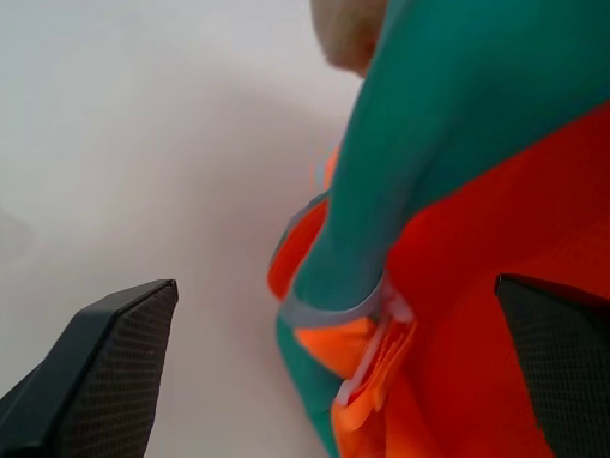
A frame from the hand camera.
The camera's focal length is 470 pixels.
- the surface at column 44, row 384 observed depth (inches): 2.4
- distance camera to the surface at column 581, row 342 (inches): 2.9
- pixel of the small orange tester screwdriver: Not in this picture
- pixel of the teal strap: column 405, row 192
